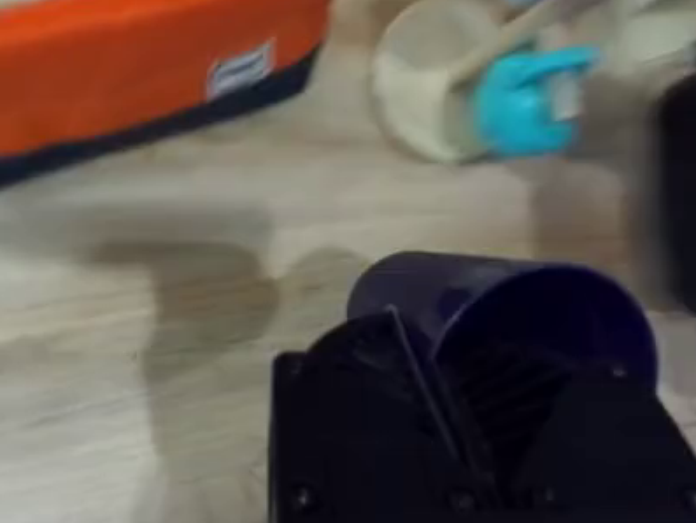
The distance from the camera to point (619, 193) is 18.3 inches.
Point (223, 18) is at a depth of 11.5 inches.
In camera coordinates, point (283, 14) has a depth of 12.5 inches.
